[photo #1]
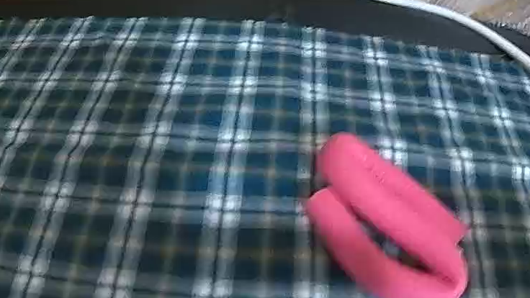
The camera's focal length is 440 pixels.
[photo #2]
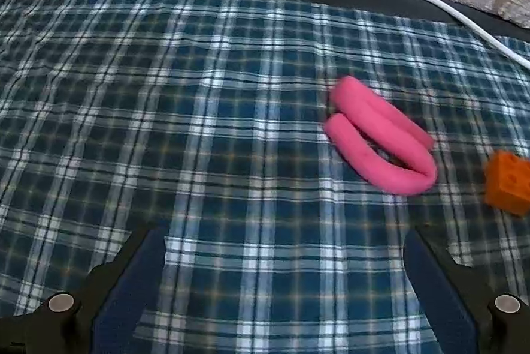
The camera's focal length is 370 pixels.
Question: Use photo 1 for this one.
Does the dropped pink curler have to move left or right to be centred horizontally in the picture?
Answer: left

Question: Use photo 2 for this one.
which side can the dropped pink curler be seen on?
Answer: right

